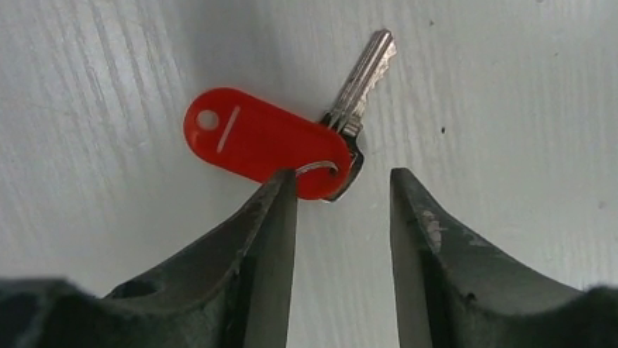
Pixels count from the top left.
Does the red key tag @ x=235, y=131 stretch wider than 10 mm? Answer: Yes.
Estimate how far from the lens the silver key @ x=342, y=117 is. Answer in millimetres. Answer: 159
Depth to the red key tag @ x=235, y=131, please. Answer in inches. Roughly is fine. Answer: 6
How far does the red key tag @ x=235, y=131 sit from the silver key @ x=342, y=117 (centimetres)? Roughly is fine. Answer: 3
